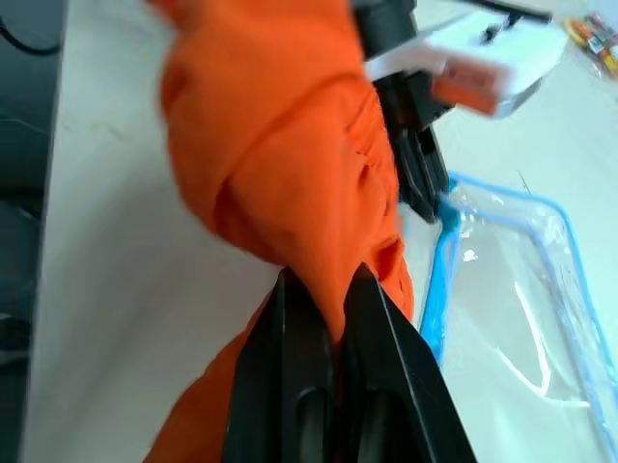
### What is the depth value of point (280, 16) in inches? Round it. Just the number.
3

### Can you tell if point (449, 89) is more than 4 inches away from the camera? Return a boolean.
True

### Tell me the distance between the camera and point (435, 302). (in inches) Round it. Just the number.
10

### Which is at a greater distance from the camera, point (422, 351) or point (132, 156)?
point (132, 156)

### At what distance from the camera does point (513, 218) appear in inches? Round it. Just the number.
12

